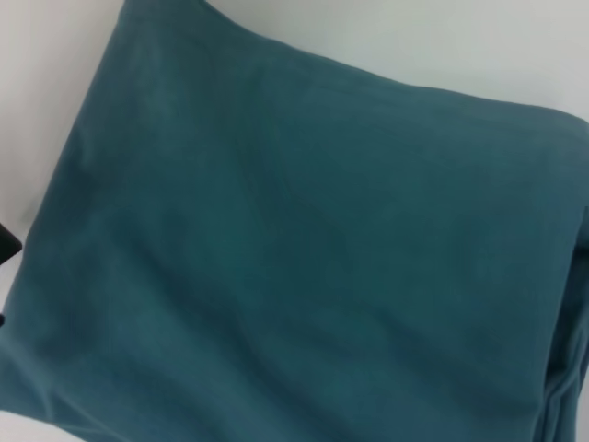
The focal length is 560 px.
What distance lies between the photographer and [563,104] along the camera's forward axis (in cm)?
28.6

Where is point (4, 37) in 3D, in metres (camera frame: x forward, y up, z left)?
(0.316, 0.104, 0.167)

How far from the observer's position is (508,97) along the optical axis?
0.949 ft

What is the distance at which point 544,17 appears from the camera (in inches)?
11.68

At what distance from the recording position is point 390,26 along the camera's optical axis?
0.303 m

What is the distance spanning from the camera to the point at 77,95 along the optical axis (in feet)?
0.985

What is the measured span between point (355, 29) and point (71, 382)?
0.740 ft

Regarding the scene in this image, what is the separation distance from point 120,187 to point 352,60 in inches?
5.40

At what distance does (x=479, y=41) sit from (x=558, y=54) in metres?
0.040

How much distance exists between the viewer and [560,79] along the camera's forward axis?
289mm

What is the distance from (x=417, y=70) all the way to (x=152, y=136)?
14.1 centimetres

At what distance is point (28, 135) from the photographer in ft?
0.982

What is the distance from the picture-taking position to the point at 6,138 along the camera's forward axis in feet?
0.986

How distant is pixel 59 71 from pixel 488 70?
229mm

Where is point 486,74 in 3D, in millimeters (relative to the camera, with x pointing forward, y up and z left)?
(293, 77, -97)

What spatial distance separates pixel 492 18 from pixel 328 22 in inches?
3.44

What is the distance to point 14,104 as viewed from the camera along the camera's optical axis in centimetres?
30.4

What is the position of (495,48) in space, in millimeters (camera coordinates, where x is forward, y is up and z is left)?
(296, 92, -102)
